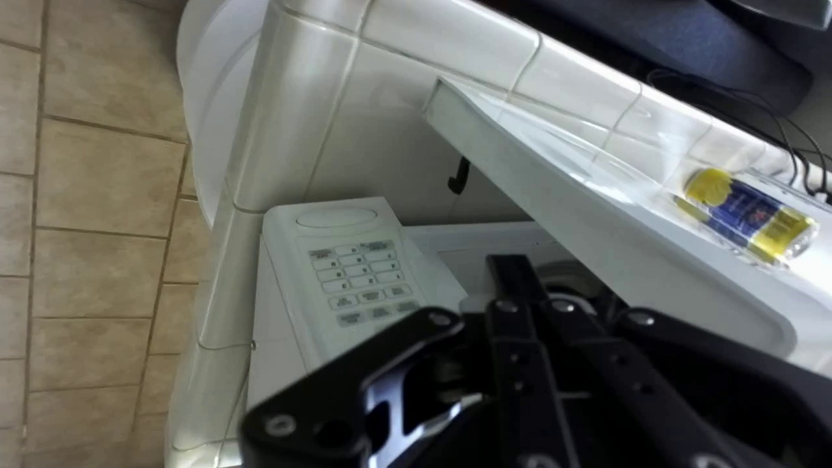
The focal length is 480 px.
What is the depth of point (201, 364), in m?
0.46
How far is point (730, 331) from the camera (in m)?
0.19
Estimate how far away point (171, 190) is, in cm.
131.3
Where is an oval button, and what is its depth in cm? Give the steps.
Pixel: (342, 216)
Edge pixels: (296, 220), (376, 215)
Size in pixels = √((376 − 296)² + (220 − 215)²) = 80 px
Actual size ≈ 6.3 cm
Depth = focal length × actual size ÷ size in pixels = 480 × 6.3 ÷ 80 = 37.8 cm
